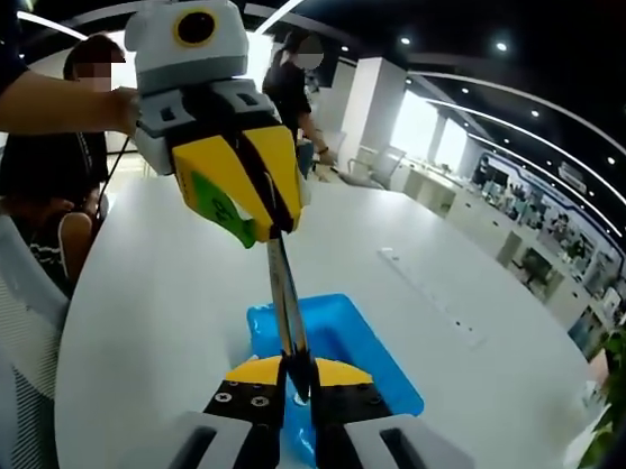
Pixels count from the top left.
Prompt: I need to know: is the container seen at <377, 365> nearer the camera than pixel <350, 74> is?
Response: Yes

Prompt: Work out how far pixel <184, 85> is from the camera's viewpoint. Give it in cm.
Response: I'd say 11.3 cm.

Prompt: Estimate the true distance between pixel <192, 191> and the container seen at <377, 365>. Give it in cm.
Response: Straight line: 23.1 cm.

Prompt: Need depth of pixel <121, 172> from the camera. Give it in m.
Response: It's about 2.319 m away.

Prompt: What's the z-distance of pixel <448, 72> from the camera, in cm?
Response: 272.7 cm.

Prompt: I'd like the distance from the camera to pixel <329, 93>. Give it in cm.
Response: It's 361.0 cm away.

